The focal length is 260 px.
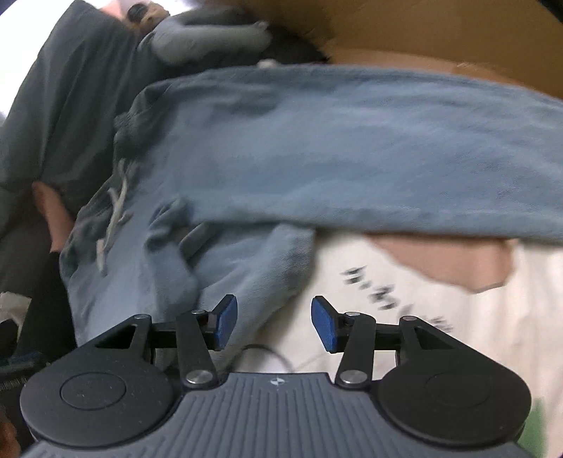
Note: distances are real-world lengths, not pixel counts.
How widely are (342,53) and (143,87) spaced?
1.468ft

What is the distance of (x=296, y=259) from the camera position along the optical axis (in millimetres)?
228

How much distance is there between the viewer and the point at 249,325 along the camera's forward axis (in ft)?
0.677

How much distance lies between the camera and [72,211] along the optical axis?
0.481 m

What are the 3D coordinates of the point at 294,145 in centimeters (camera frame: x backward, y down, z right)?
(-32.5, -10.7, 1.7)

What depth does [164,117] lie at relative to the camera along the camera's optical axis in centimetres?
45.9

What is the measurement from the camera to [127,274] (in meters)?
0.343

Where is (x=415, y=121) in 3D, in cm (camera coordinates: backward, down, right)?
(-26.4, -12.9, 15.9)

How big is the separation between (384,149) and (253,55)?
0.356 metres

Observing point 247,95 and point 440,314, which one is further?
point 247,95

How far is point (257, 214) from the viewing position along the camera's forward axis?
0.281 m

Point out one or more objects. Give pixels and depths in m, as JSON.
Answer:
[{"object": "white printed cloth", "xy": [422, 296], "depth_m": 0.179}]

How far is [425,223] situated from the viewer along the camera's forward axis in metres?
0.202

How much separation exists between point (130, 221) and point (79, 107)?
323 millimetres

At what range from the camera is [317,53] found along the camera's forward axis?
474mm

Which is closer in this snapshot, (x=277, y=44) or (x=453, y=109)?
(x=453, y=109)

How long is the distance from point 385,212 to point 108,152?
0.573m

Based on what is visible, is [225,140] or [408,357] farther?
[225,140]
